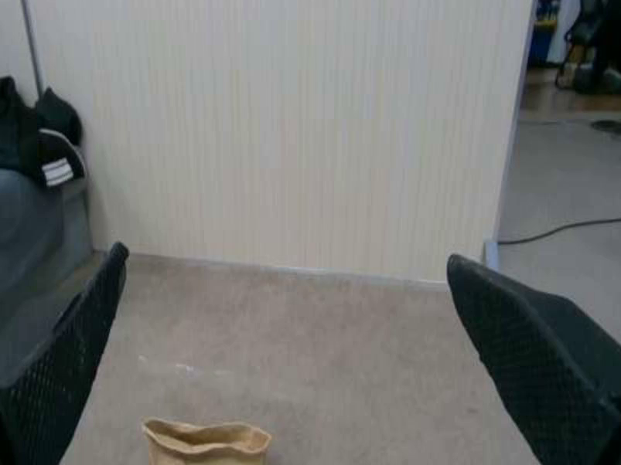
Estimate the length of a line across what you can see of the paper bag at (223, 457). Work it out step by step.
Real span ≈ 18.7 cm
Opposite edges: (149, 447), (264, 463)
Span in the image = √((264 − 149)² + (463 − 447)²) = 116 px
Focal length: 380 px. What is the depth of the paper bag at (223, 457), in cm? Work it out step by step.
Distance from the camera = focal length × real span / span in the image = 380 × 18.7 / 116 = 61.3 cm
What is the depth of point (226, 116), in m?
1.05
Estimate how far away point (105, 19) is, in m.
1.04
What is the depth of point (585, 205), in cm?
148.8
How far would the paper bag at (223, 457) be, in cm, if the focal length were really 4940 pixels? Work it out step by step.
Distance from the camera = focal length × real span / span in the image = 4940 × 18.7 / 116 = 796.4 cm
